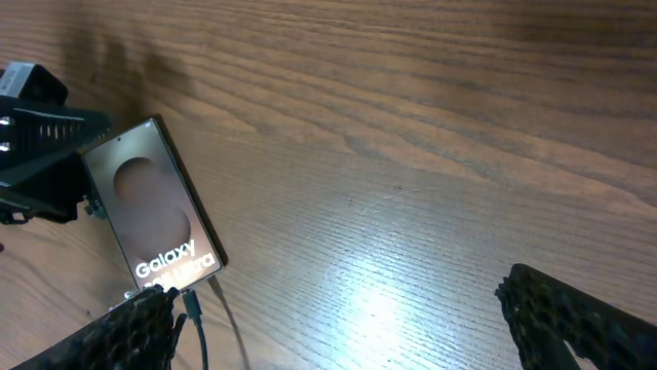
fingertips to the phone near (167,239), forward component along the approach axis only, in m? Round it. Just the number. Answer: 0.19
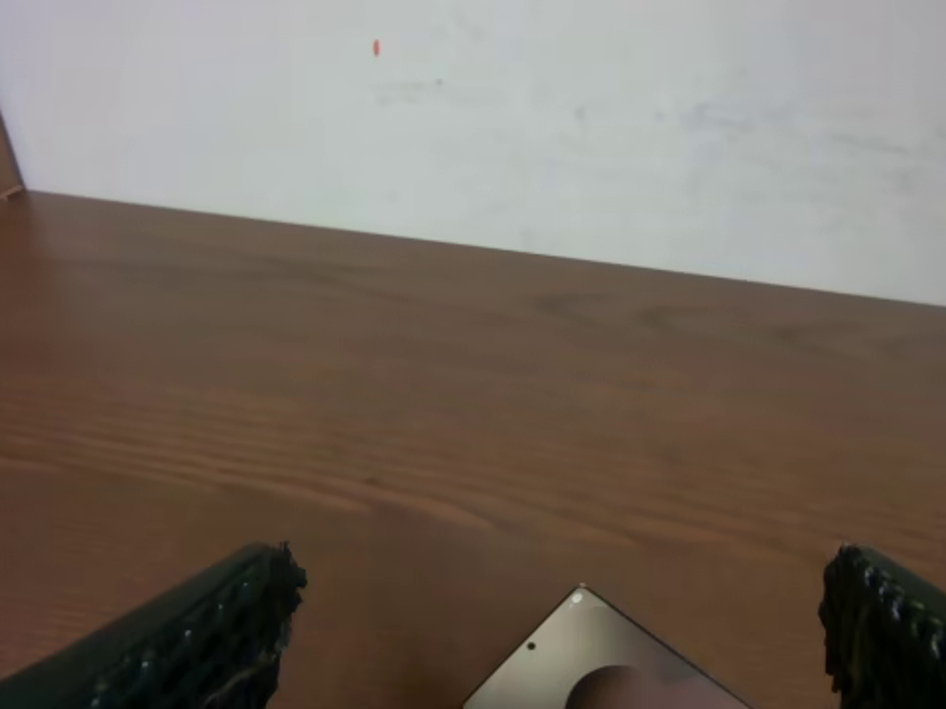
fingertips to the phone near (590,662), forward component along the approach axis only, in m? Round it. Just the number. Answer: 0.11
